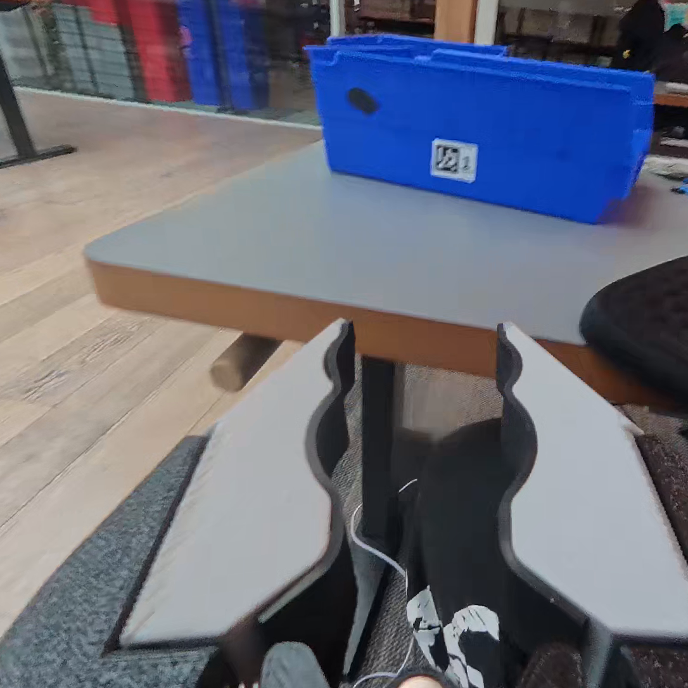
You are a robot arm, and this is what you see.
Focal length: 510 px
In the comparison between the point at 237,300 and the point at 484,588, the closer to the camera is the point at 484,588.
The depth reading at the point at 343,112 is 48 centimetres.
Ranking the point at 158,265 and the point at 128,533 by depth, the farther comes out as the point at 158,265.
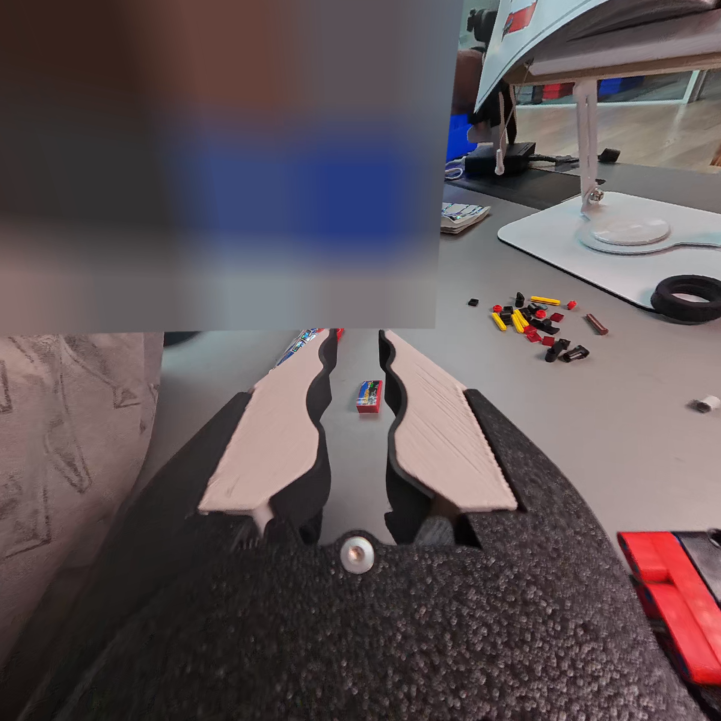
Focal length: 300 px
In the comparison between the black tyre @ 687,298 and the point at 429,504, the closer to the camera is the point at 429,504.
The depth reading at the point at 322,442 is 8 centimetres.
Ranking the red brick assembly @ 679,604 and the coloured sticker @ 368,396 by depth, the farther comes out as the coloured sticker.
